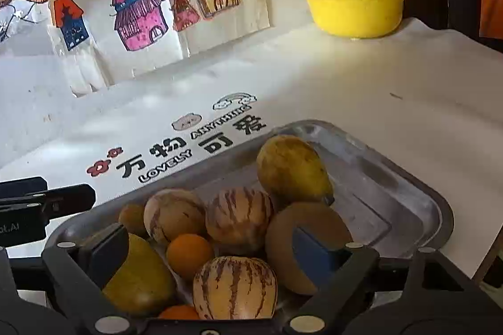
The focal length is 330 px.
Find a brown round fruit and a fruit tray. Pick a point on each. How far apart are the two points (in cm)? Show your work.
Brown round fruit: at (173, 211), depth ~ 24.5 cm
Fruit tray: at (388, 209), depth ~ 23.5 cm
Offset across the image ~ 16.9 cm
Depth offset = 24.5 - 23.5 = 1.0 cm
Distance = sqrt(offset across the image**2 + depth offset**2) = sqrt(16.9**2 + 1.0**2) = 16.9 cm
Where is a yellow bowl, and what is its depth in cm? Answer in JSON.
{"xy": [348, 13], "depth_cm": 46.3}
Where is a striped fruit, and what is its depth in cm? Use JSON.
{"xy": [232, 287], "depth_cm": 17.6}
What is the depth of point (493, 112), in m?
0.282
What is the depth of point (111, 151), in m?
0.415
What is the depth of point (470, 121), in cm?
27.9
